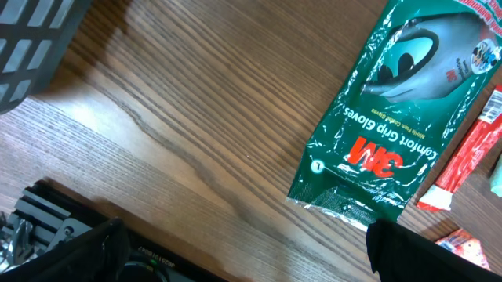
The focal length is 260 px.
Operator: How far does the TCP still need to travel forward to reach the level of the packet at [483, 135]?
Robot: ~175 mm
Operator: how much left or right till im lined up with the green pack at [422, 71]
Robot: right 162 mm
Operator: fingertips to the green pack, forward component along the gripper's pointing direction only?
Robot: ~173 mm
Operator: In this picture, the packet at [483, 135] is left of the gripper or right?
Robot: right
